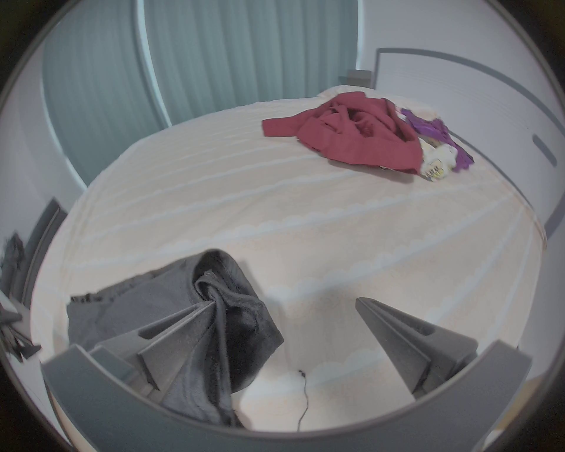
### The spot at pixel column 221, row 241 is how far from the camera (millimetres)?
171

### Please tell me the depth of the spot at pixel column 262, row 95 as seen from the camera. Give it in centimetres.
106.3

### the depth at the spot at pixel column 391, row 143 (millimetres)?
182

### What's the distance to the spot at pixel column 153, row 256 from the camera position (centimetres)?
16.4

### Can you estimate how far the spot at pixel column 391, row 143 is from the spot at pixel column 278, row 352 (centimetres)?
29.4

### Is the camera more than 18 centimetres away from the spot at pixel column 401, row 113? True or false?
True.

